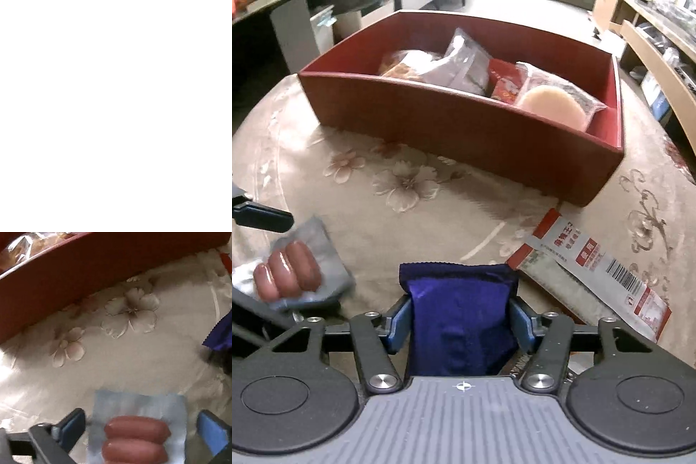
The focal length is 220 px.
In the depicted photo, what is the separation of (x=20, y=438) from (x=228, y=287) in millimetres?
206

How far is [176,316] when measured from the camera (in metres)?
0.185

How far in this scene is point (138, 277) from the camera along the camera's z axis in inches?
8.25

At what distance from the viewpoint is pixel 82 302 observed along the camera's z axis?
209 mm

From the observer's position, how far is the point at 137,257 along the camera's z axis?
7.41 inches

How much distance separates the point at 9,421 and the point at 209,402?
170mm

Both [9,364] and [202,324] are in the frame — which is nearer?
[202,324]

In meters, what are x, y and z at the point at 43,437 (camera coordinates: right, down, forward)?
(-0.032, 0.038, 0.087)

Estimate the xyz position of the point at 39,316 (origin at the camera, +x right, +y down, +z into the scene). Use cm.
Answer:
(-7.4, -3.0, 20.4)

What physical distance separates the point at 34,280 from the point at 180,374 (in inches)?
5.45

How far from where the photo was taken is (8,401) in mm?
183

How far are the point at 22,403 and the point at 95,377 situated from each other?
7.1cm

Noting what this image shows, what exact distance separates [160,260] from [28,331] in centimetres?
14.6

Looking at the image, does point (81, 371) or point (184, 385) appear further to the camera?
point (81, 371)

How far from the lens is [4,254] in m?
0.234

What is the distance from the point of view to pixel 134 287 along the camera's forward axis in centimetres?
20.5

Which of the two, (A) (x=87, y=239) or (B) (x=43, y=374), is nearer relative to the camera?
(A) (x=87, y=239)

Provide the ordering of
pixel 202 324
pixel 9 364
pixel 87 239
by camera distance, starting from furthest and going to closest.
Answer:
pixel 9 364 → pixel 202 324 → pixel 87 239

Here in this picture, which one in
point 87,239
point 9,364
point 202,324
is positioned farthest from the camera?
point 9,364

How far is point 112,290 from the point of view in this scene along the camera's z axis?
20.8cm

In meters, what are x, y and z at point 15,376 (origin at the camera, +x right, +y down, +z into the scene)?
(-0.094, 0.026, 0.192)

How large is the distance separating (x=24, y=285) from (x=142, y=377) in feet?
0.397

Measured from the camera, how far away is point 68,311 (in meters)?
0.208
